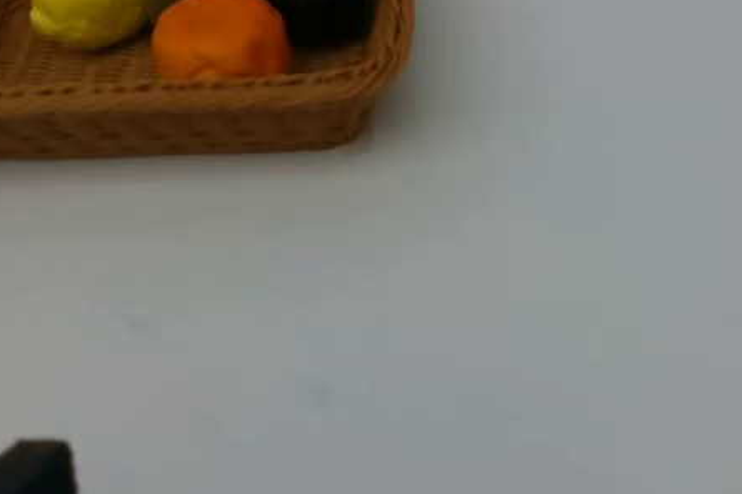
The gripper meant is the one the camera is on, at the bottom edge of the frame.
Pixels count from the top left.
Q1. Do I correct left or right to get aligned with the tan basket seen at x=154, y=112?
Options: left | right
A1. left

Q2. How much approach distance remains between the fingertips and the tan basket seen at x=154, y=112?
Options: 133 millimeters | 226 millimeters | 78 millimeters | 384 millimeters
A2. 384 millimeters

